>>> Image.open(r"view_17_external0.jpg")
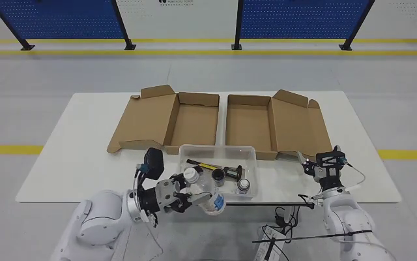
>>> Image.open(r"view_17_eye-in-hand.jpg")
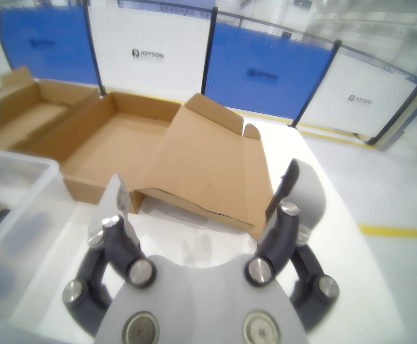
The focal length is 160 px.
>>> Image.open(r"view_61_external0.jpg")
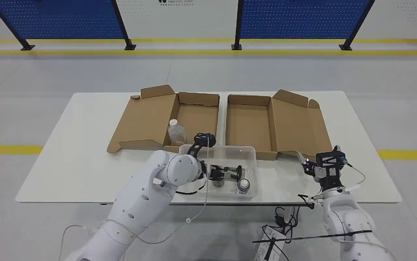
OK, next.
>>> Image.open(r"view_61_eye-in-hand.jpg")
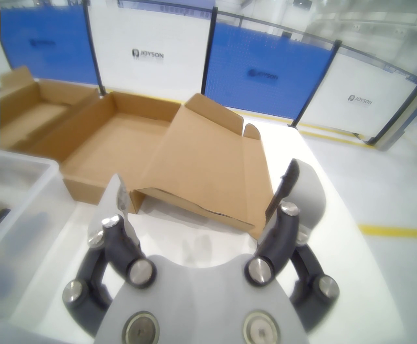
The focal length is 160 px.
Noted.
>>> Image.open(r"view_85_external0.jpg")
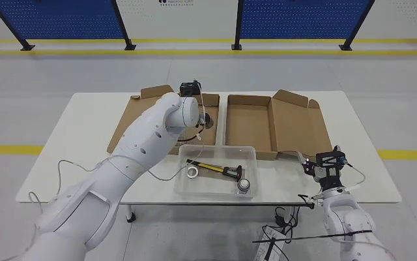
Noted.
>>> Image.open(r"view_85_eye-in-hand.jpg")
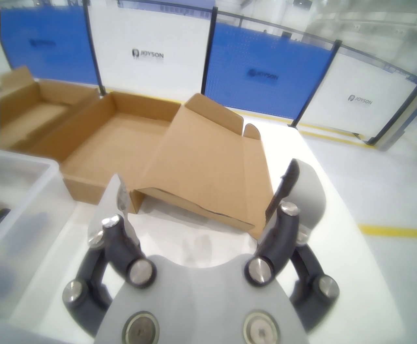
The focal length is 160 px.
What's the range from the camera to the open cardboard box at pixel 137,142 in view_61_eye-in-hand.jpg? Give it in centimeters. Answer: around 40.6 cm
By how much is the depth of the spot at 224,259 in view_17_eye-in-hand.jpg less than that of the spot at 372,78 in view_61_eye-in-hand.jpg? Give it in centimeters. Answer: 177.1 cm
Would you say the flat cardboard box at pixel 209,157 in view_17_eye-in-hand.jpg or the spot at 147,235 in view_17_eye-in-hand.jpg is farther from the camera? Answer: the flat cardboard box at pixel 209,157 in view_17_eye-in-hand.jpg
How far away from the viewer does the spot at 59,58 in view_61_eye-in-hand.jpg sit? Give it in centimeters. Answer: around 203.8 cm
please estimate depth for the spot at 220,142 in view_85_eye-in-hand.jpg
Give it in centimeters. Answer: around 41.5 cm
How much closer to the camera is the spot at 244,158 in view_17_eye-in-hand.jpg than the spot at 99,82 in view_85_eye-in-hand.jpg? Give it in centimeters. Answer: 184.1 cm
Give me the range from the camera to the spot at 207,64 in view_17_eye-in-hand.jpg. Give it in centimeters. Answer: around 200.7 cm
